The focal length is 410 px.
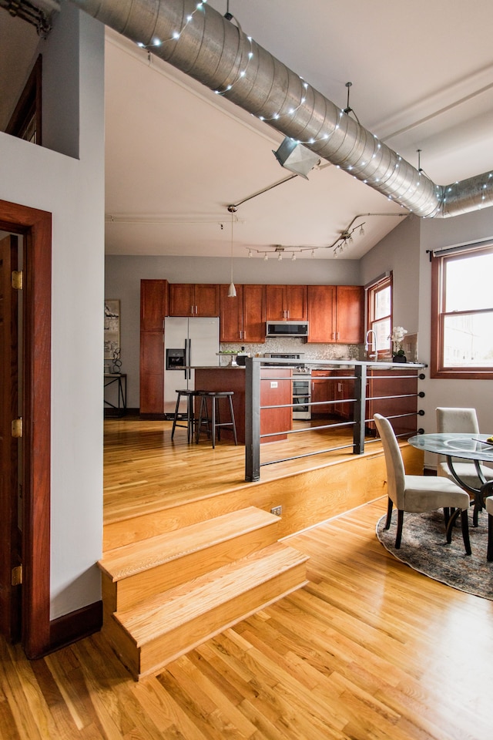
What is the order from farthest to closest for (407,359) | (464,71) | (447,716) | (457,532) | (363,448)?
1. (407,359)
2. (363,448)
3. (457,532)
4. (464,71)
5. (447,716)

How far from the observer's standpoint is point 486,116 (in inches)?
130

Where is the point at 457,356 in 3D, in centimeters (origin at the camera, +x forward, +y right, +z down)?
(482, 251, -16)

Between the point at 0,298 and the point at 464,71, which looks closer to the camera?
the point at 0,298

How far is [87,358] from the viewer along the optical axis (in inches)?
82.3

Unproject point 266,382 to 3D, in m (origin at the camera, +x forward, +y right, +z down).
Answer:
(4.39, 0.22, 0.14)

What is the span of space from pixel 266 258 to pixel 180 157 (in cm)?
339

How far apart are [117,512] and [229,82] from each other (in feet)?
8.02

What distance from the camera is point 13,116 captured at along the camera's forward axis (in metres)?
3.09

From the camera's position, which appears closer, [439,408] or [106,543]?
[106,543]

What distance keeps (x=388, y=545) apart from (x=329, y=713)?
67.8 inches

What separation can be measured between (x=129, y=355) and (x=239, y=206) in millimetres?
3515

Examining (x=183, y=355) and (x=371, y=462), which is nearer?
(x=371, y=462)

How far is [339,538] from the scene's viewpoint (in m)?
3.23

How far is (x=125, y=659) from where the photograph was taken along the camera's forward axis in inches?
73.1

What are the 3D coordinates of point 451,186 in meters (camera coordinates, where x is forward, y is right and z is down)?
(3.94, 1.99, -1.78)

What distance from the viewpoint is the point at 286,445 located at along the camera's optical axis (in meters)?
4.60

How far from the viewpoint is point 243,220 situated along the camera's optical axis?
5832 millimetres

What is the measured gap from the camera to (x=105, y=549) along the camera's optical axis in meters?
2.25

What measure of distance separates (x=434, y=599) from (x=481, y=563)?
2.23ft

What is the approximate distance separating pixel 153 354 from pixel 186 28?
536 cm

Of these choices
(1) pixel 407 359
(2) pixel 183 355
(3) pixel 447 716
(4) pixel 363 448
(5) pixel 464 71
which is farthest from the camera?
(2) pixel 183 355

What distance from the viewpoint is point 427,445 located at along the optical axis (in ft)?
9.94
